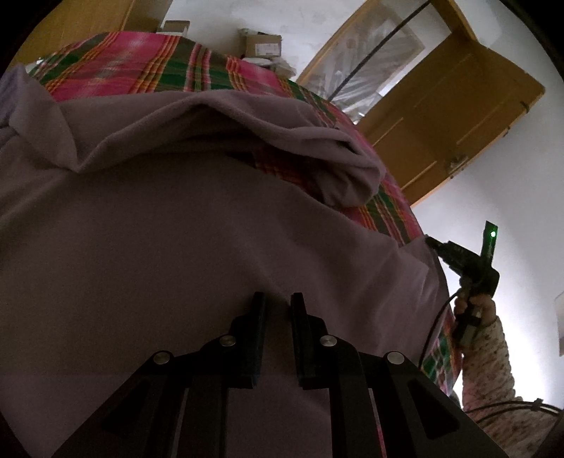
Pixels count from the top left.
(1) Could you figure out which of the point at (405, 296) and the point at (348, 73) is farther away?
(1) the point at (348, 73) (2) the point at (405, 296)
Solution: (1) the point at (348, 73)
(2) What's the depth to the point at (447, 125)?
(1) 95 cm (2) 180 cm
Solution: (1) 95 cm
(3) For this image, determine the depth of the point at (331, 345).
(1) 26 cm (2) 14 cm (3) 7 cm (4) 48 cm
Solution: (3) 7 cm
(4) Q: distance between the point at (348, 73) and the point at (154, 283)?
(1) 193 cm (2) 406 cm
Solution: (1) 193 cm
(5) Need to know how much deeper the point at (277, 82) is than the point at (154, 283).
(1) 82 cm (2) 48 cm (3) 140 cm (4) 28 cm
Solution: (4) 28 cm
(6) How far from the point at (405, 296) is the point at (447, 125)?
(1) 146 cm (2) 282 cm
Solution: (1) 146 cm
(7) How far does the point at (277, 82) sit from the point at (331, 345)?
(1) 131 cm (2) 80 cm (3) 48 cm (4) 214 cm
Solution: (3) 48 cm
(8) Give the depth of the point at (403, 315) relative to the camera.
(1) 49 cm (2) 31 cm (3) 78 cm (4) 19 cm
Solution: (4) 19 cm
